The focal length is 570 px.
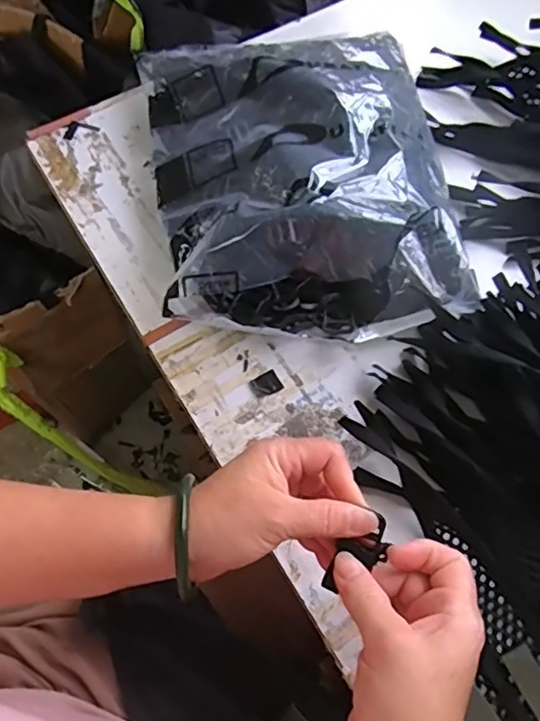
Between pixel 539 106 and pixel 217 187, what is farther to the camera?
pixel 539 106

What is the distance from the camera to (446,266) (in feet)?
1.606

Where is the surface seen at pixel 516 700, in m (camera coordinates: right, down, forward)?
(0.166, 0.229, 0.388)

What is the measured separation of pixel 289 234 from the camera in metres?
0.491

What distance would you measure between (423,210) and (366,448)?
0.644 ft

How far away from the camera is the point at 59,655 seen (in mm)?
437

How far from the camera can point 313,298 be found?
0.501 meters

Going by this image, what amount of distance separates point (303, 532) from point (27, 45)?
1.004 meters

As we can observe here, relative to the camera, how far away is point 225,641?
1.446 ft

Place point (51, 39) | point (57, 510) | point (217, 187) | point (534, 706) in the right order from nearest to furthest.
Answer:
1. point (57, 510)
2. point (534, 706)
3. point (217, 187)
4. point (51, 39)

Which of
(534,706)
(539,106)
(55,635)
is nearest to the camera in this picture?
(534,706)

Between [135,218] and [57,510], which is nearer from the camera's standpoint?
[57,510]

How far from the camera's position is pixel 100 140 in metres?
0.578

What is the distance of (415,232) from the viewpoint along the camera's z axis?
0.480m

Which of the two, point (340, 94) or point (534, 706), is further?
point (340, 94)

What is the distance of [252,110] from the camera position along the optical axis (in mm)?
535

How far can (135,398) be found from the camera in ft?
4.091

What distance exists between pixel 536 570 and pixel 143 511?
0.282 meters

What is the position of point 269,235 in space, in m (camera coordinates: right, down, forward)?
(0.000, -0.105, 0.486)

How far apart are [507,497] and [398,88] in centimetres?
37.9

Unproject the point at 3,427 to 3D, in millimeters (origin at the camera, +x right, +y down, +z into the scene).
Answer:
(-569, 143, 1229)

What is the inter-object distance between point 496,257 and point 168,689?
18.00 inches

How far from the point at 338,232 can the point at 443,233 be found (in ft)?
0.287
